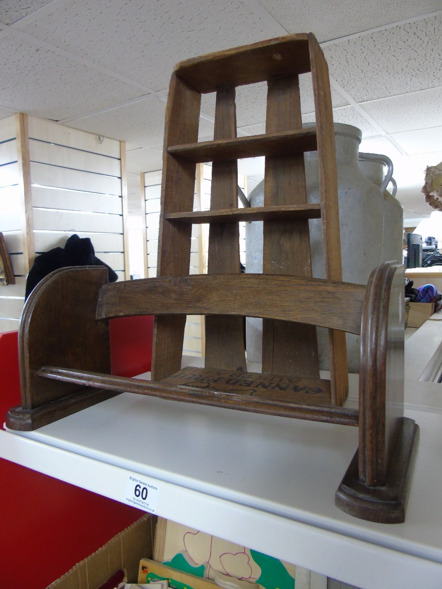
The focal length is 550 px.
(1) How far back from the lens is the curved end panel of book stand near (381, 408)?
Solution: 49.4cm
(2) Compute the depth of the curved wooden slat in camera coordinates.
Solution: 63.3cm
